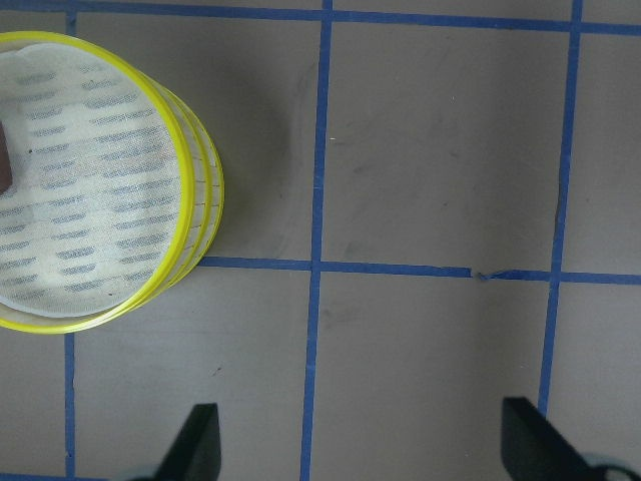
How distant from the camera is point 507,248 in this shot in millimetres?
452

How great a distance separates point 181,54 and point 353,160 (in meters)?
0.190

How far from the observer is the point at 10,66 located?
34.8cm

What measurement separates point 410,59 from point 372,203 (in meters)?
0.140

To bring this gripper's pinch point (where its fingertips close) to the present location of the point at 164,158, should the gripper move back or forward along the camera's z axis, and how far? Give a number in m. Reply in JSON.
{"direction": "forward", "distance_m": 0.202}

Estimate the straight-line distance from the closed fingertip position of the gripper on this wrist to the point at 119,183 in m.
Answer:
0.288

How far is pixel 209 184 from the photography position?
0.390 metres

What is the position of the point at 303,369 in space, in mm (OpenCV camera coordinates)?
(-23, 133, 466)

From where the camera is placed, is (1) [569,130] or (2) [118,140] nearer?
(2) [118,140]

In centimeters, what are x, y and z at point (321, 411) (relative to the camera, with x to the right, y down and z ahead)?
(-0.6, 17.6, 46.9)

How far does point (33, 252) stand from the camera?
1.212 feet

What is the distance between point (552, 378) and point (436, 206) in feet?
0.689

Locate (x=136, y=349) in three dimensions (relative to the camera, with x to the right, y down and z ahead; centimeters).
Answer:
(-19.0, 11.2, 46.4)

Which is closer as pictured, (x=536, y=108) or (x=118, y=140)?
(x=118, y=140)

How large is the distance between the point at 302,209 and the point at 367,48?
0.164 meters

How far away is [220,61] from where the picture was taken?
0.438 metres

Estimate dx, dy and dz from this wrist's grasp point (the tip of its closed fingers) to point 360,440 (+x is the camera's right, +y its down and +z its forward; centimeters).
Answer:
(2.3, 14.7, 31.3)

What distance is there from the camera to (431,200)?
0.450 metres

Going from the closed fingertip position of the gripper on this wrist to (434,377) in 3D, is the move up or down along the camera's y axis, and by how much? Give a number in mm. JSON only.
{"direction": "down", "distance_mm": 81}

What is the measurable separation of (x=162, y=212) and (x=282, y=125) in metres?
0.146

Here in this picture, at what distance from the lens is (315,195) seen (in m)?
0.450

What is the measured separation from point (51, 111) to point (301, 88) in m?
0.212

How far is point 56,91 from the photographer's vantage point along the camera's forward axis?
358 millimetres

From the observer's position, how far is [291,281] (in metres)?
0.457
